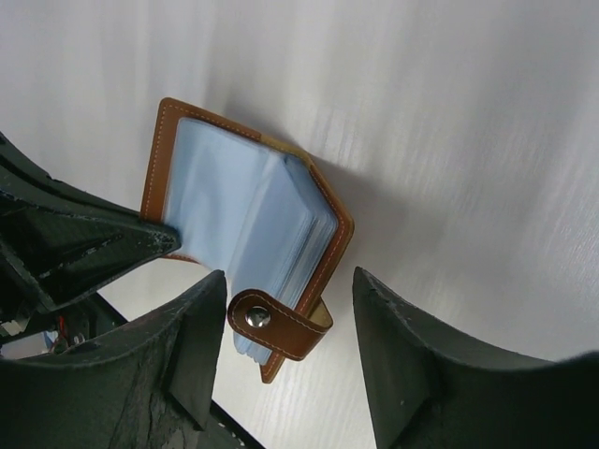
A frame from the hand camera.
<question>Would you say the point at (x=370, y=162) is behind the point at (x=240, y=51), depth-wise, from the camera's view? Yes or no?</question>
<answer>no</answer>
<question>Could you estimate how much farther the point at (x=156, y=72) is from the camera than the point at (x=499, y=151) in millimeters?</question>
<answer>Looks like 125 mm.</answer>
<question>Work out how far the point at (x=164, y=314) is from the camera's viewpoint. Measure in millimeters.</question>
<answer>About 96 mm.</answer>
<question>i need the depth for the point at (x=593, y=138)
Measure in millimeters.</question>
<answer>About 129 mm.</answer>
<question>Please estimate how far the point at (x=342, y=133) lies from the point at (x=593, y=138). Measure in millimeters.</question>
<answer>It's about 103 mm.</answer>
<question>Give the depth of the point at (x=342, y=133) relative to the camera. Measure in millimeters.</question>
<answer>Somewhere near 188 mm.</answer>
